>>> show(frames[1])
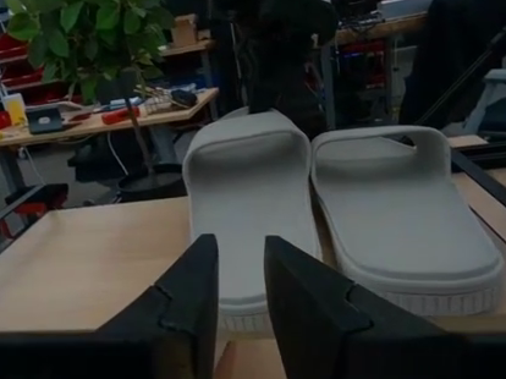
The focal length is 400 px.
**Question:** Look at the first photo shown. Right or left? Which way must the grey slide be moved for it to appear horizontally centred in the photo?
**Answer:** left

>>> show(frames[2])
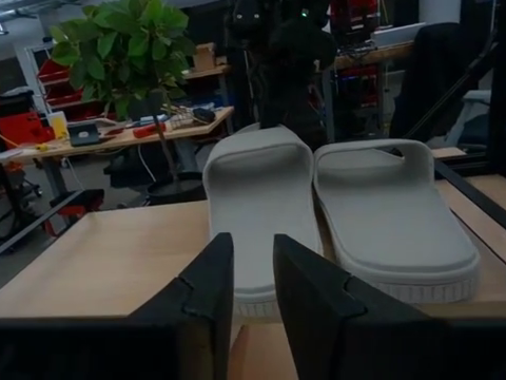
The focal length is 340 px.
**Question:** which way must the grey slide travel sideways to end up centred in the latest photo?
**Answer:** left

